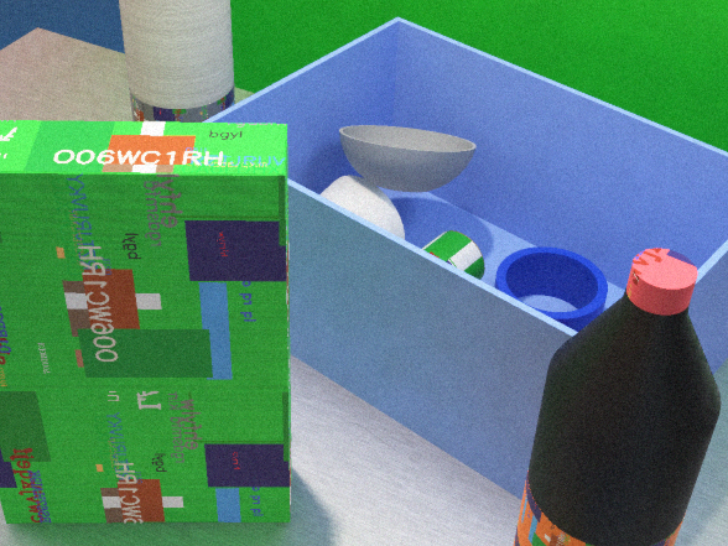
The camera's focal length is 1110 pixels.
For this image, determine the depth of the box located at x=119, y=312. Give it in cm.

Around 64.9 centimetres

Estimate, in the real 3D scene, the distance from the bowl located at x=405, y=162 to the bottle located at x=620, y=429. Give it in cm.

Around 41.0 centimetres

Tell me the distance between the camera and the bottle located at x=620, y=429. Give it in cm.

Around 53.4 centimetres

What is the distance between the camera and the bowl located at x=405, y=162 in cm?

Around 89.8 centimetres

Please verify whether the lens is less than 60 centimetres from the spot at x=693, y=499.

No

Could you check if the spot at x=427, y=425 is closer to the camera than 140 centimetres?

Yes

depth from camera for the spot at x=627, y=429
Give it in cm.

Around 53.3 centimetres

